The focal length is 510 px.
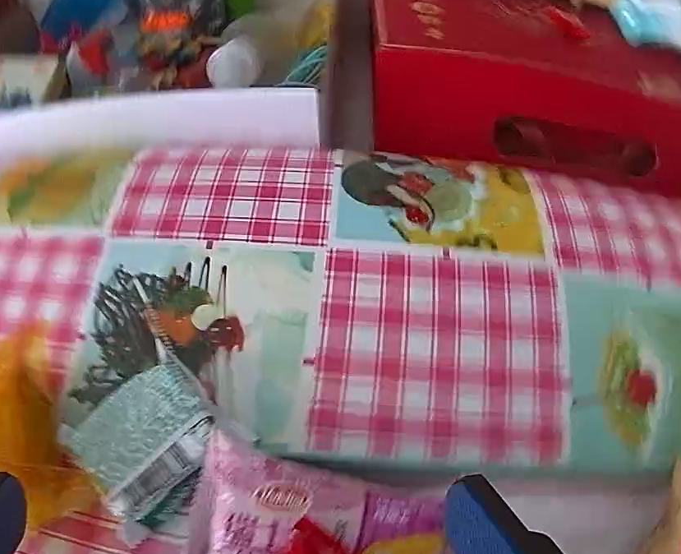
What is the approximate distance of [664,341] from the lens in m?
0.241

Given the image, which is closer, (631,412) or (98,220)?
(631,412)

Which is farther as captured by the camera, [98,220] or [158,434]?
[98,220]

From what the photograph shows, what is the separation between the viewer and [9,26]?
0.490m

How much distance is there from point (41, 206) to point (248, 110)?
0.491 ft

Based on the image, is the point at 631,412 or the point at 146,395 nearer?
the point at 146,395

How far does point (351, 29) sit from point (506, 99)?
0.821 ft

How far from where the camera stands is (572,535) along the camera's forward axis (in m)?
0.188

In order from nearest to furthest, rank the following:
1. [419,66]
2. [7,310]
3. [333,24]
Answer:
[7,310] → [419,66] → [333,24]

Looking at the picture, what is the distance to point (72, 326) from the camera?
242mm

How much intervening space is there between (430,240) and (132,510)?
0.640 feet

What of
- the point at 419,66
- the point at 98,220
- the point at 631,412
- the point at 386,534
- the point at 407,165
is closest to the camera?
the point at 386,534

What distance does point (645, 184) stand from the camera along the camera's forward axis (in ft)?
1.226

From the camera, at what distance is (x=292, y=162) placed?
303mm

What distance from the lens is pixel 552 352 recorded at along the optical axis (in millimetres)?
239

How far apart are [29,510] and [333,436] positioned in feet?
0.444

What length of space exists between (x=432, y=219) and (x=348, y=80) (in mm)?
243

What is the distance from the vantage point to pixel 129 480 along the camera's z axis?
0.583 feet

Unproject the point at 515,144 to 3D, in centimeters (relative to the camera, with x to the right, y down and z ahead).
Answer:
(13.9, -10.3, 37.0)

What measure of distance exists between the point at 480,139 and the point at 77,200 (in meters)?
0.291

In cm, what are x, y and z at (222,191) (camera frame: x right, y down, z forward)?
(-6.7, -5.1, 28.6)

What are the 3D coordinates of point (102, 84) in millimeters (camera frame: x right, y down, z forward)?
(-221, -195, 428)

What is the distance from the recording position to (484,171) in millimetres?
302
